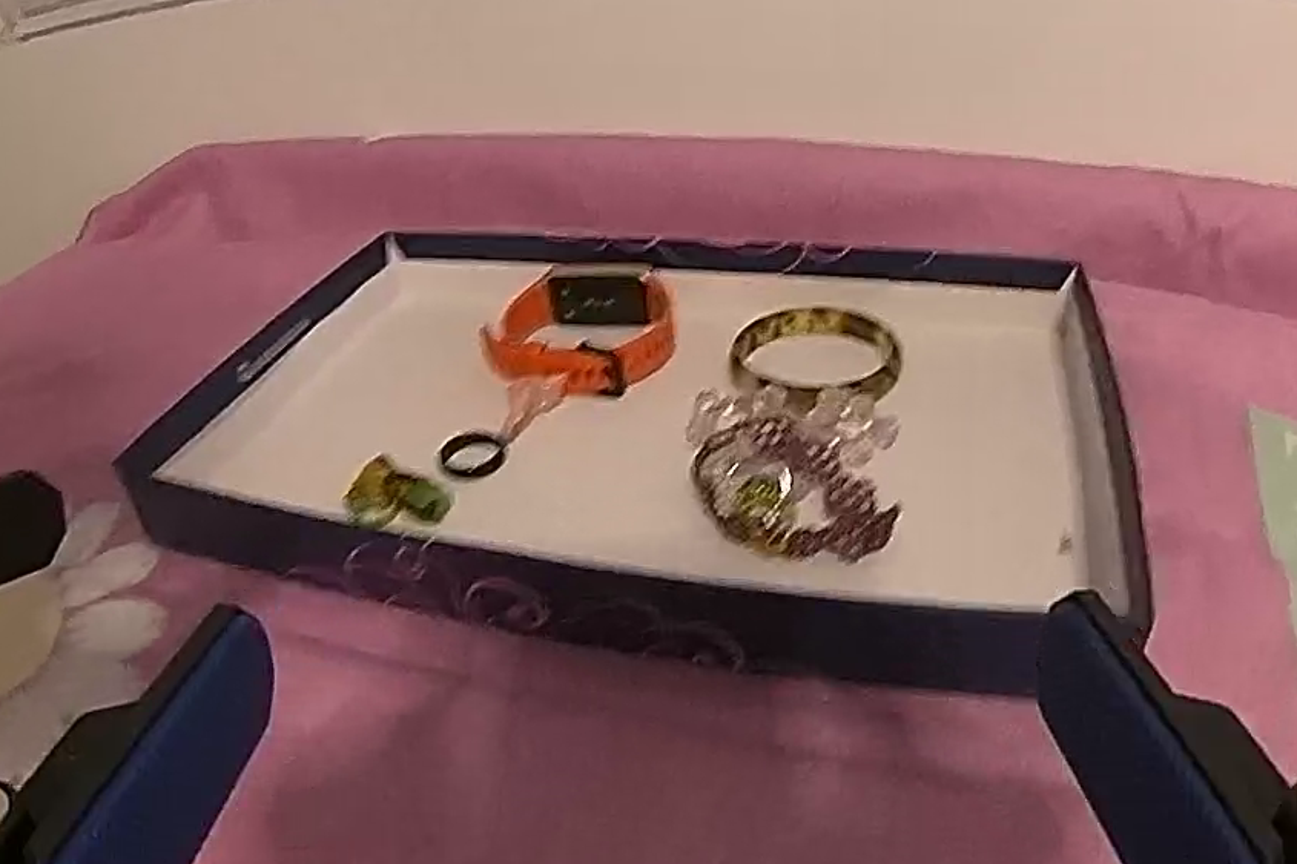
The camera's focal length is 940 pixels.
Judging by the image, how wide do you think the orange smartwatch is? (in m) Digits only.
0.074
